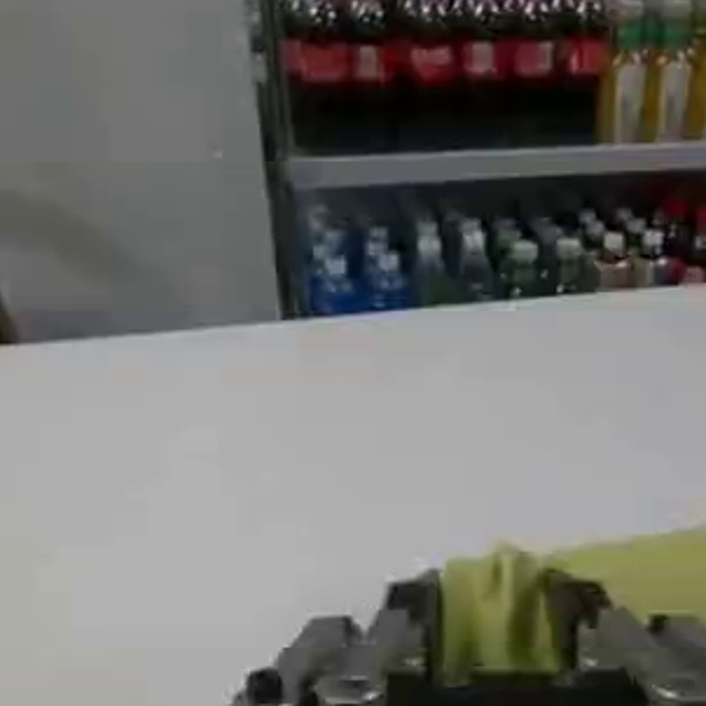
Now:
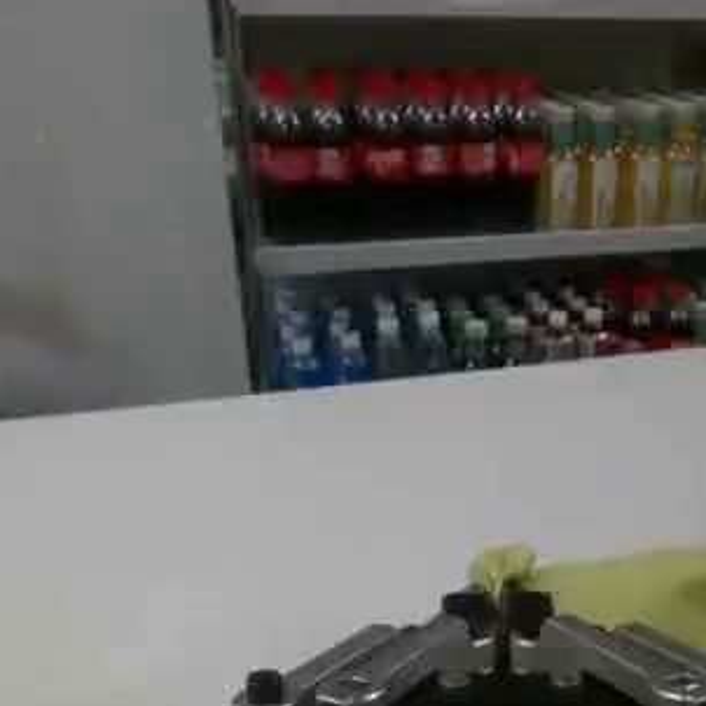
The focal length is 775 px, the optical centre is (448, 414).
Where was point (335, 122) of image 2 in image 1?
[375, 15]
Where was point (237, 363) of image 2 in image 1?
[267, 286]
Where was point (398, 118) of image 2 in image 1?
[445, 11]
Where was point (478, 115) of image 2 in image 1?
[534, 8]
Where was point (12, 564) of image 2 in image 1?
out of view
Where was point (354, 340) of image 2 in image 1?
[392, 261]
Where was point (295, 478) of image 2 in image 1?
[326, 428]
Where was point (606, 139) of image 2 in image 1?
[679, 38]
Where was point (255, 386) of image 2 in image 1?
[286, 311]
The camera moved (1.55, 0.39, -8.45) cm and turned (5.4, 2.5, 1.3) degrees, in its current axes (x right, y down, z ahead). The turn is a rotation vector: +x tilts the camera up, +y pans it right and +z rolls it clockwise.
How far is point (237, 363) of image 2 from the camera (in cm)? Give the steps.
In image 1: (267, 286)
Lens distortion: small
Without the rotation = (267, 286) rotated by (-5.4, -2.5, -1.3) degrees = (231, 364)
Parallax in x = 231 - 237 = -6 px, too small to triangulate
Depth by eye: about 181.4 cm
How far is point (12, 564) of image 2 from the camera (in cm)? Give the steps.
In image 1: out of view, so can't triangulate
Depth by eye: about 32.9 cm
